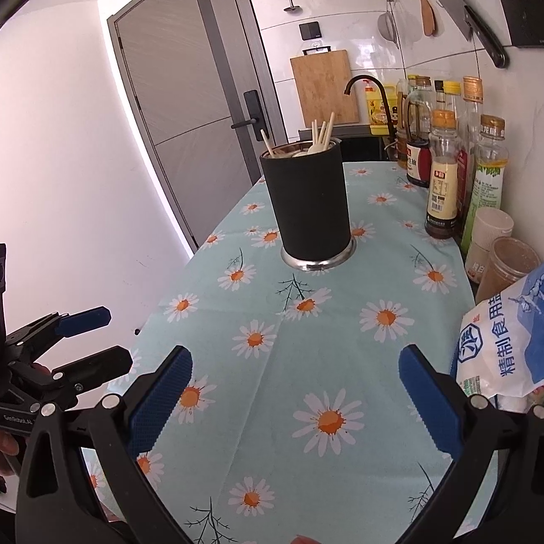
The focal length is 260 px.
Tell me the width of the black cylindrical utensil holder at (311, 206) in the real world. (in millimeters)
99 mm
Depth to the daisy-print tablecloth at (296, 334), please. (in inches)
11.4 in
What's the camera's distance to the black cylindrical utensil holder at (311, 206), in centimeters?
31.1 cm
